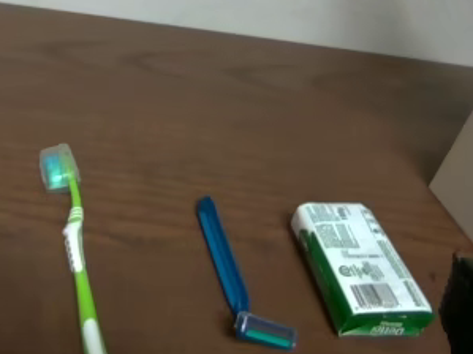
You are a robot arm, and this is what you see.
Could you tell me how far apart the green toothbrush at (60,174) and the green packet at (377,304) really are?
(A) 68.1 centimeters
(B) 37.8 centimeters
(C) 21.0 centimeters
(D) 122.6 centimeters
C
If you measured the green packet with a tape, what would you get along its longest side?
(A) 5.8 centimeters
(B) 12.4 centimeters
(C) 8.4 centimeters
C
What's the z-distance of the green toothbrush from the camera?
(A) 34.5 centimeters
(B) 69.8 centimeters
(C) 141.3 centimeters
A
